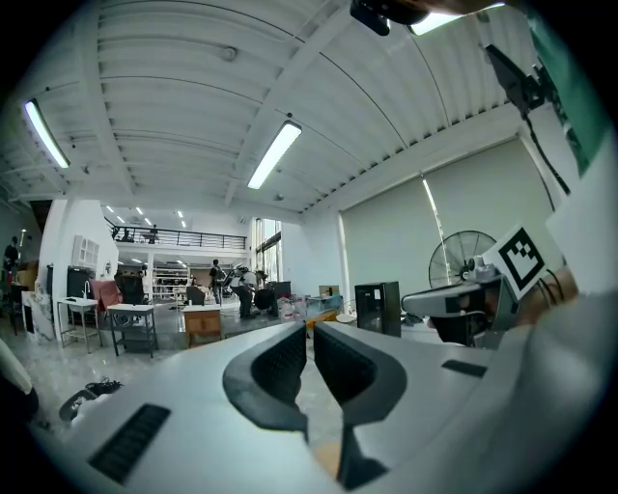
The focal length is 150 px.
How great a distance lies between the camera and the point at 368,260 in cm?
263.1

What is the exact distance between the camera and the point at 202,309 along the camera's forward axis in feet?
6.640

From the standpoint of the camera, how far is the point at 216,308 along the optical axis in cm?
217.3

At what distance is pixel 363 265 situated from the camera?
2.699 m

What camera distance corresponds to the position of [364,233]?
2.744 metres

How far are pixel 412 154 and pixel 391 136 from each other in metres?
0.490

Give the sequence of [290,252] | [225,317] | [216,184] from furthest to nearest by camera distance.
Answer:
[290,252]
[225,317]
[216,184]

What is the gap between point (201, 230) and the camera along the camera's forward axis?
514.3 centimetres

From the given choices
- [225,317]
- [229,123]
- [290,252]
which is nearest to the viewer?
[229,123]

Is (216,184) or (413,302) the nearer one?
(413,302)

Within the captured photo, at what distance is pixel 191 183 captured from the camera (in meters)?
2.161

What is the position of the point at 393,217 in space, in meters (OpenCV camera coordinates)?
(1.496, -0.513, 2.281)

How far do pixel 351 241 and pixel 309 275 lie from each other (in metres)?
1.428

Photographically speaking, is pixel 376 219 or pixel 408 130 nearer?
pixel 408 130

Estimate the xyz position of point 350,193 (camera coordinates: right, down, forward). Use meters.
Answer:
(0.840, -1.052, 2.688)

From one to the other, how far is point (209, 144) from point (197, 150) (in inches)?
8.72

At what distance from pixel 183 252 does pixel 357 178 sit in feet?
21.058

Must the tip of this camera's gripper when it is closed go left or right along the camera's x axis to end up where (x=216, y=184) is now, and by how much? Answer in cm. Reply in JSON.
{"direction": "left", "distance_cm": 169.9}

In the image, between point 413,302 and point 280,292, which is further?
point 280,292

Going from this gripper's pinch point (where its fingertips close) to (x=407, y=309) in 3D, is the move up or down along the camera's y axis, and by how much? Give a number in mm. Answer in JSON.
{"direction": "down", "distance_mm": 38}

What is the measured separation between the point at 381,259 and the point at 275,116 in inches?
103.57

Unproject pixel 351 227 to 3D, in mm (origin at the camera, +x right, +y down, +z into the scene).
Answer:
(936, -425, 3011)

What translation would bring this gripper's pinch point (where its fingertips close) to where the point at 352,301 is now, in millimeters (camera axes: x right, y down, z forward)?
(891, 1015, 2573)

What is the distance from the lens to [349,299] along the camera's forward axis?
274.9cm

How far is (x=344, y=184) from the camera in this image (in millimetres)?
2780

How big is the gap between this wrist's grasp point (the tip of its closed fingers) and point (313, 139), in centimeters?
215.4

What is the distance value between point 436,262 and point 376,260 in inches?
51.04
